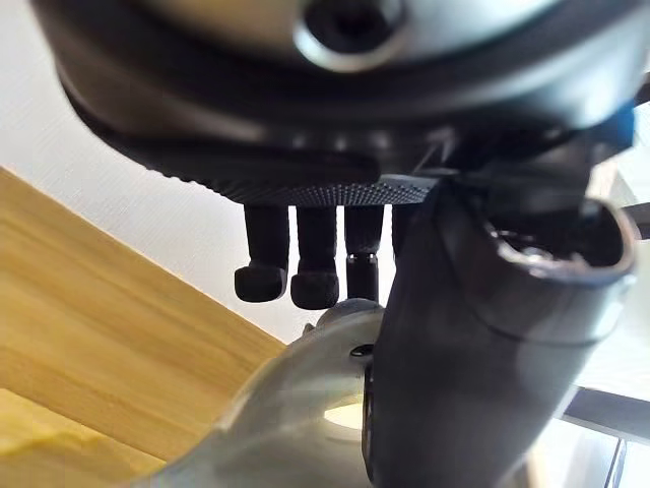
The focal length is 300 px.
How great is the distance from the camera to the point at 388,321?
63 mm

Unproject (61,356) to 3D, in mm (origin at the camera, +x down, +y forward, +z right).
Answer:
(44, 135, -125)

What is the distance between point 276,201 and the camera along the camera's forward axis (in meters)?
0.084

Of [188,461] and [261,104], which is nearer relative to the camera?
[261,104]

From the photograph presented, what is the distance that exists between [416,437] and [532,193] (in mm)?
53

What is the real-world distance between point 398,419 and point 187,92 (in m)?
0.072

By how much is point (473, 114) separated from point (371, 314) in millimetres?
66

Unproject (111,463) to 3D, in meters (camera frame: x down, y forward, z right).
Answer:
(0.096, 0.140, -0.107)

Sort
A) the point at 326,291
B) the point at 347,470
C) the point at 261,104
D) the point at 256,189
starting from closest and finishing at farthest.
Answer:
the point at 261,104, the point at 256,189, the point at 347,470, the point at 326,291

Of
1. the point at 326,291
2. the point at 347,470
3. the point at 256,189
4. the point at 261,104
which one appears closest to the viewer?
the point at 261,104

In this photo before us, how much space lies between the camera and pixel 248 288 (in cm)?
13.3

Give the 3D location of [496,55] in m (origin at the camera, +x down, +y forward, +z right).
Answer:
(-0.028, 0.040, 0.021)

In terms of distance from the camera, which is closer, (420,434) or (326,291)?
(420,434)

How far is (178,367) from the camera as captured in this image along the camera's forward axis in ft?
0.506

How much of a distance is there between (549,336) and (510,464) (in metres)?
0.034

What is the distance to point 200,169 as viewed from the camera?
6.3 cm

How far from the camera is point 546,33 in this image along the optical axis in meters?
0.038

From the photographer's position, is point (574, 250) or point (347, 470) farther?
point (347, 470)

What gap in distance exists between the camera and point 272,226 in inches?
4.91

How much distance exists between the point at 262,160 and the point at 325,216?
6.6 cm

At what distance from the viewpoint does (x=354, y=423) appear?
4.63 inches

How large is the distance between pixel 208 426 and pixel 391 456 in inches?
4.90

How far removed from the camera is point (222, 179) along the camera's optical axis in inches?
2.70
